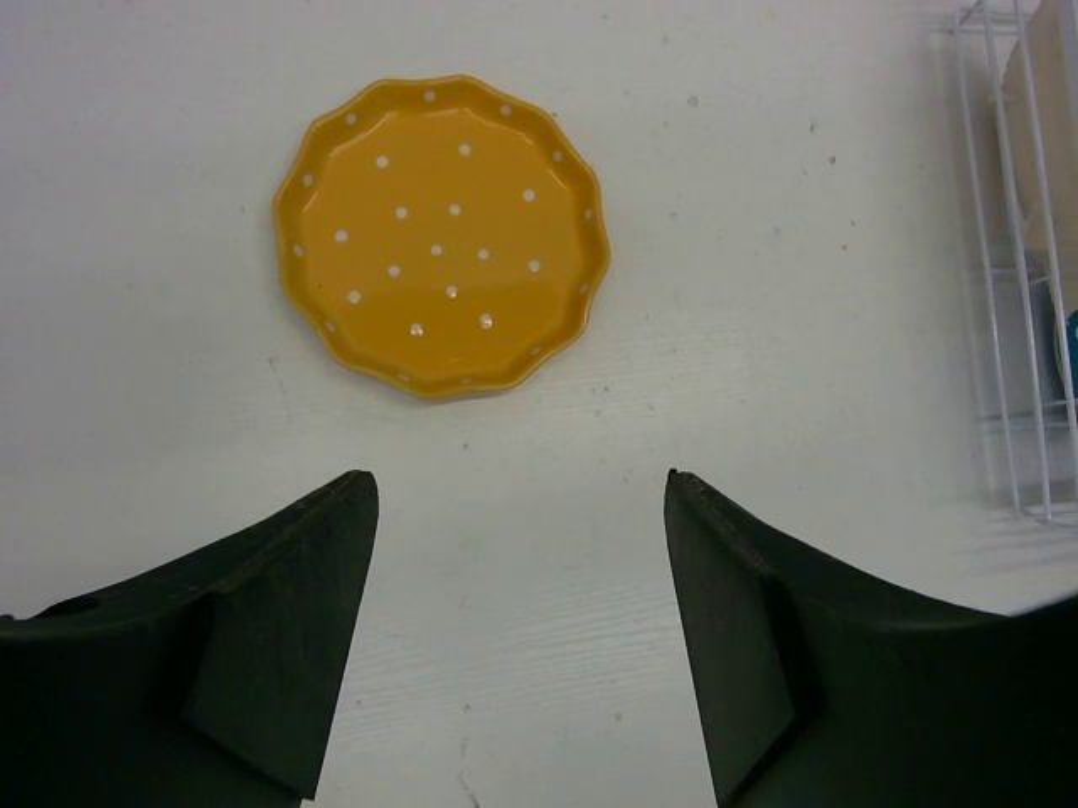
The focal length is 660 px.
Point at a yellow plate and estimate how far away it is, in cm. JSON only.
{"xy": [443, 248], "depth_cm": 39.4}
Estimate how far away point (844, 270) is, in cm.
45.0
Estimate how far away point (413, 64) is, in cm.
41.1
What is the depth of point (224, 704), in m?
0.080
